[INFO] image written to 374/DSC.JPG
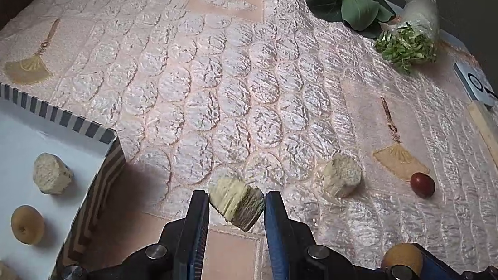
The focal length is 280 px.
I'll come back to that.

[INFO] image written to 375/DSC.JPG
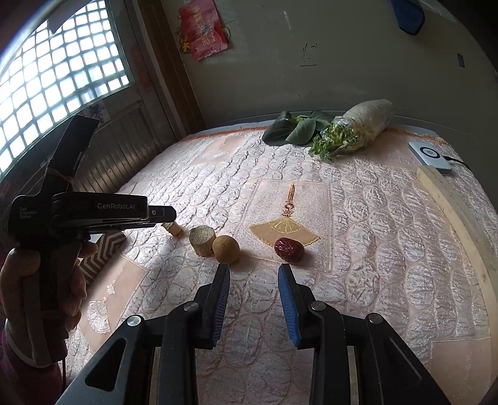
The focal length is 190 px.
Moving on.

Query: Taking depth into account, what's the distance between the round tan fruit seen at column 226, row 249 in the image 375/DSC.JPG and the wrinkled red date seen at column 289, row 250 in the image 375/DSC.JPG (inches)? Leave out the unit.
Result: 2.2
